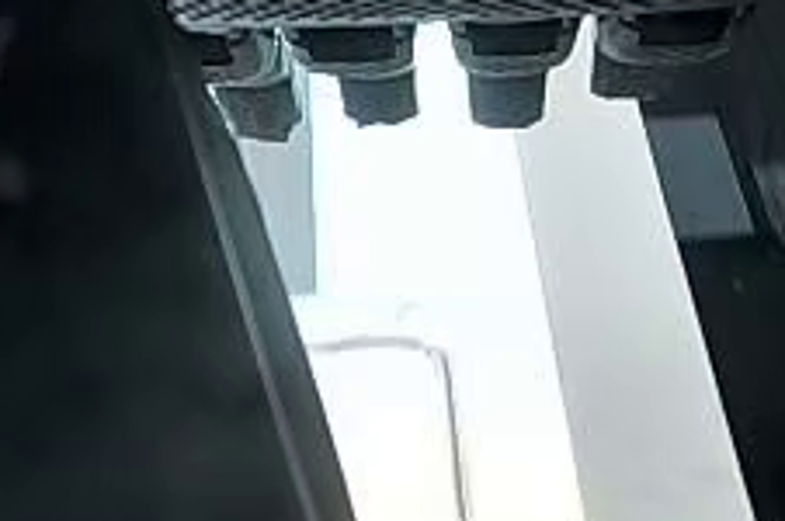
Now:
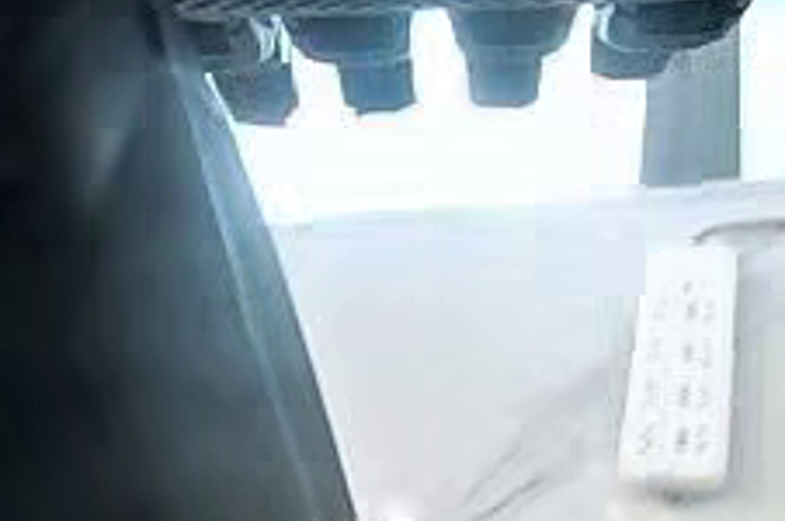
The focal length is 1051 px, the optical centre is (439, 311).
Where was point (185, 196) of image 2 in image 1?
on the gripper
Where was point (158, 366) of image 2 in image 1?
on the gripper
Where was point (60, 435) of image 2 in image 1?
on the gripper
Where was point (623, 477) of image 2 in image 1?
out of view
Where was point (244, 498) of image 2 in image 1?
on the gripper
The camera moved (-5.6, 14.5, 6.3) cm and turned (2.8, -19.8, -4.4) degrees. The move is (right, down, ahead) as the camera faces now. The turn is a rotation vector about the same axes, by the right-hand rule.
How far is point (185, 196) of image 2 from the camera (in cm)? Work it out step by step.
In image 1: it moves with the camera, so can't triangulate
Estimated depth ~ 6.1 cm
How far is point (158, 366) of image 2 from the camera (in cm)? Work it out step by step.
In image 1: it moves with the camera, so can't triangulate
Estimated depth ~ 5.8 cm
